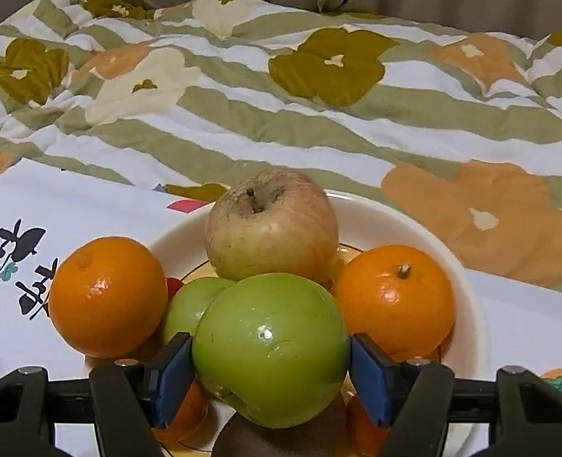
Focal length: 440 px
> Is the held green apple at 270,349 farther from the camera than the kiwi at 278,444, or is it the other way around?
That would be the kiwi.
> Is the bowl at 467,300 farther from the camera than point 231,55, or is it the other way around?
That would be point 231,55.
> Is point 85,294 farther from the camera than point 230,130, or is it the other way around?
That would be point 230,130.
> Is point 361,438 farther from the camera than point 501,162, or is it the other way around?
That would be point 501,162.
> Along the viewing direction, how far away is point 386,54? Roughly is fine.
Roughly 77 cm.
